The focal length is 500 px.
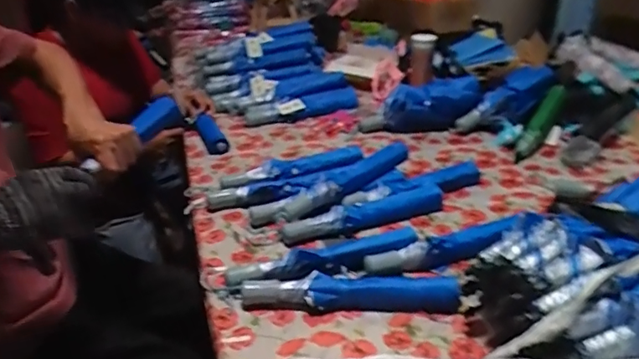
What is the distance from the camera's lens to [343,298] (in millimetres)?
771

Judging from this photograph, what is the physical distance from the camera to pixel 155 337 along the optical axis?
2.863ft

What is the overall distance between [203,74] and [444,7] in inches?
30.59

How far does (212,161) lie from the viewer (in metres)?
1.211

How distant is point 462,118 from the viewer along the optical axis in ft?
4.305

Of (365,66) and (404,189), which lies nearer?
(404,189)

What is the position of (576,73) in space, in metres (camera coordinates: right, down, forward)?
(0.733, -0.303, 1.434)

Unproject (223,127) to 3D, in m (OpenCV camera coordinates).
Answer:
(-0.267, -0.144, 1.397)

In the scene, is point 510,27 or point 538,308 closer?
point 538,308

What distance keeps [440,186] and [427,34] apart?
1.634ft

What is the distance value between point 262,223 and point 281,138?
1.331ft

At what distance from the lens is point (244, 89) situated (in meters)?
1.486

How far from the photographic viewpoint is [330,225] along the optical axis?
0.931 metres

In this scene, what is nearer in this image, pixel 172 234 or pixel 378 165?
pixel 378 165

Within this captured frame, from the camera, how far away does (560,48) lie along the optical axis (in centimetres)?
161.9

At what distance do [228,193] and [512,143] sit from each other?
686 mm

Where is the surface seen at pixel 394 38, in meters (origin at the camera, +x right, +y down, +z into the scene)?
(0.262, -0.495, 1.770)

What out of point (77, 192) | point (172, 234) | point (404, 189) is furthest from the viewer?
point (172, 234)

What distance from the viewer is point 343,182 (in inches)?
40.16

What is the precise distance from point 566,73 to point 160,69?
4.400 feet

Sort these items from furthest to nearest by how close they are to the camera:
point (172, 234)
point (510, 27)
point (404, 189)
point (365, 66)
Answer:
point (172, 234)
point (510, 27)
point (365, 66)
point (404, 189)

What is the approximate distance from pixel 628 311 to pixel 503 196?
1.629 feet

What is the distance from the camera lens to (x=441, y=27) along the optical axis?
159.8 centimetres
